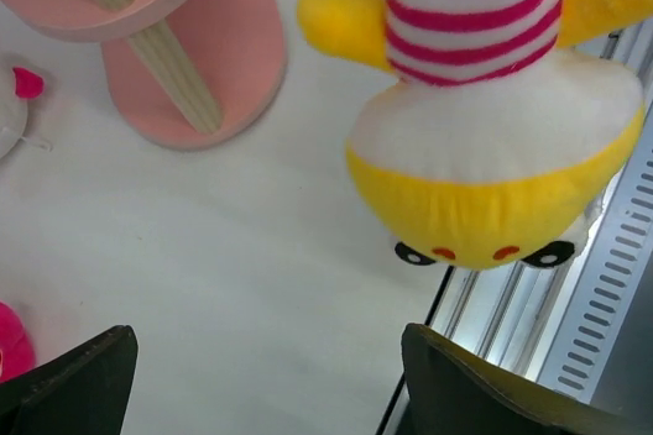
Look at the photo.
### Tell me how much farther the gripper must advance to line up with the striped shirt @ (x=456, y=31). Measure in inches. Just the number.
3.6

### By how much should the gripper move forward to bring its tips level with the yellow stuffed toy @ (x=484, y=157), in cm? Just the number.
7.2

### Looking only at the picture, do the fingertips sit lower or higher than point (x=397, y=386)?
Higher.

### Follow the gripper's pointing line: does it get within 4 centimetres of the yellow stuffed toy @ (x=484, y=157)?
No.

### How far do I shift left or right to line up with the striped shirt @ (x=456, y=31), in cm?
right by 6.6

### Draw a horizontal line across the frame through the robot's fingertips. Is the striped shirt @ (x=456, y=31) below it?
No.

